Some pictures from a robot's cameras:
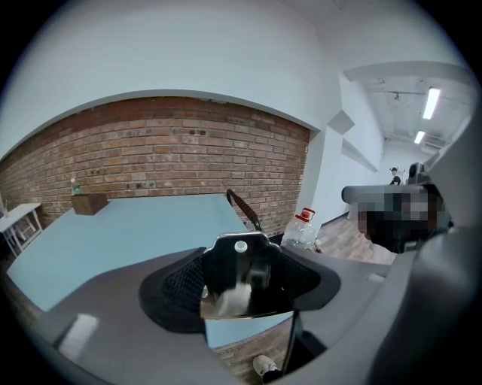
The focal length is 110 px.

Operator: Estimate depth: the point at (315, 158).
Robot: 39.4 in
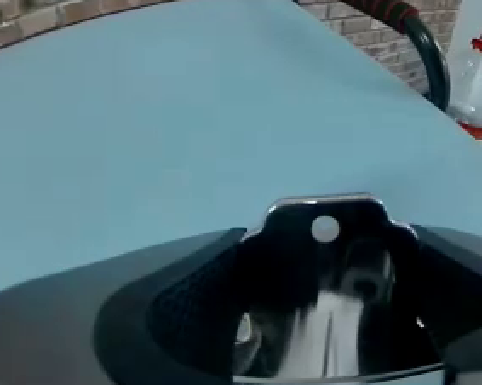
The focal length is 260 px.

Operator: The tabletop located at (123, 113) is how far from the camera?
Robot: 11.3 in
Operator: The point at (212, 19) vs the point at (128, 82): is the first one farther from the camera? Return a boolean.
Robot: true
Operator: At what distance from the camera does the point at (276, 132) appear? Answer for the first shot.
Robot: 34.7 in
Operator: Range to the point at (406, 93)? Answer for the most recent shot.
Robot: 9.0 in
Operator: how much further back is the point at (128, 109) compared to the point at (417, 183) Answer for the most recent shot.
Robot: 4.5 in
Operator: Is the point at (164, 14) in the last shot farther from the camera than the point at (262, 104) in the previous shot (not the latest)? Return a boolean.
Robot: false
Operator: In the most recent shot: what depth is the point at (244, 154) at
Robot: 8.9 in
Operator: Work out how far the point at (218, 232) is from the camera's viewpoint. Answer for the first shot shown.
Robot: 17.5 in
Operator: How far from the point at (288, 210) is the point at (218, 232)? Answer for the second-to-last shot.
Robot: 40.8 in
